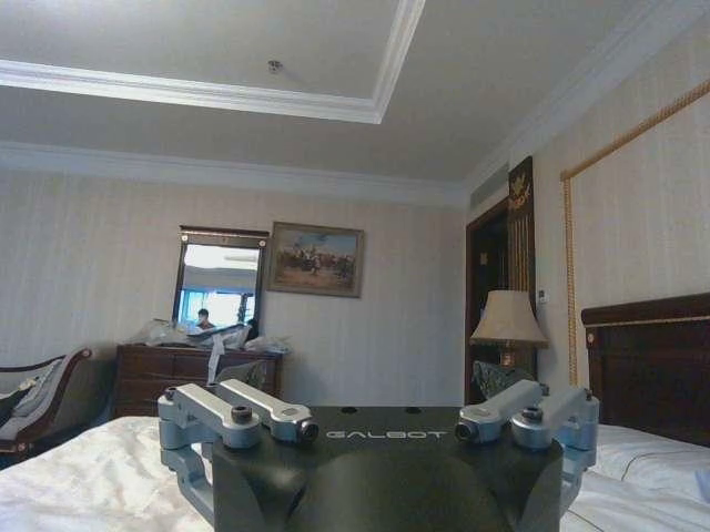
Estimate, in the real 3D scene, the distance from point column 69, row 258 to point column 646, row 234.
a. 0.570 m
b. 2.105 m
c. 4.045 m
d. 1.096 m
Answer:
c
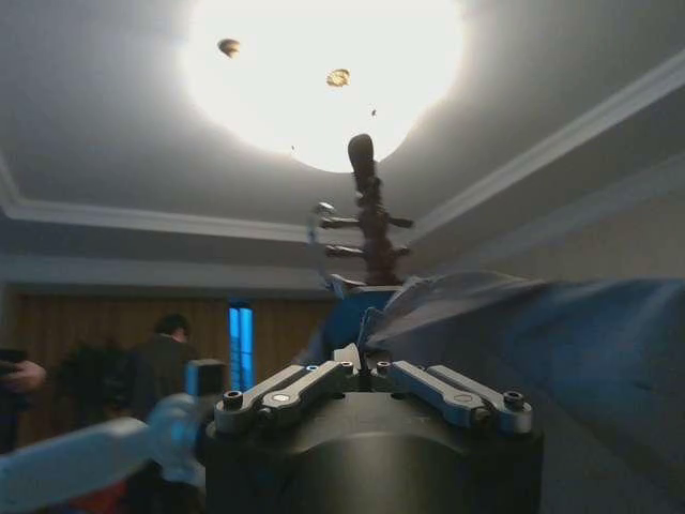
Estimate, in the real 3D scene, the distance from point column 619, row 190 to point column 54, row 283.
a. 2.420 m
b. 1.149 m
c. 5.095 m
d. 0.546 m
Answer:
c
